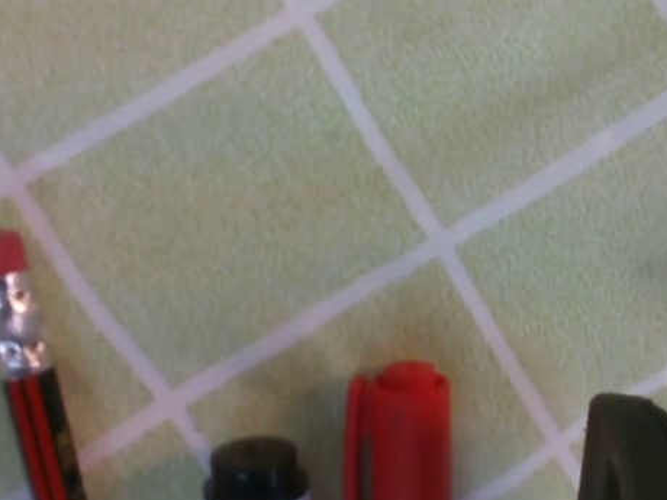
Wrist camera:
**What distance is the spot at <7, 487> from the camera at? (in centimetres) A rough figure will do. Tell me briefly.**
The distance from the camera to the spot at <7, 487> is 13 centimetres.

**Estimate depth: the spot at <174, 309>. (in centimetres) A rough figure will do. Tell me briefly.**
Along the camera's viewing axis, the spot at <174, 309> is 13 centimetres out.

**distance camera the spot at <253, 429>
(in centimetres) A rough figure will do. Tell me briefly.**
The range from the camera to the spot at <253, 429> is 13 centimetres.

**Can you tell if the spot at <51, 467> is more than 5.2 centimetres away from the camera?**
Yep

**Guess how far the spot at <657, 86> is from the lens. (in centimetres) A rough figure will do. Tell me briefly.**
Seen from the camera, the spot at <657, 86> lies at a depth of 13 centimetres.

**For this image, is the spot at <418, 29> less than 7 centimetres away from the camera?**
Nope

